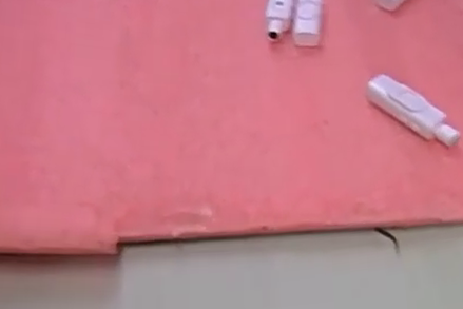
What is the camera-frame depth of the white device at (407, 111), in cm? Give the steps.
Edges: (369, 81), (457, 142)
Actual size parallel to the image plane ≈ 5.8 cm
Apparent size = √((457 − 369)² + (142 − 81)²) = 107 px
Focal length ≈ 690 px
Distance from the camera = focal length × actual size ÷ apparent size = 690 × 5.8 ÷ 107 = 37.4 cm
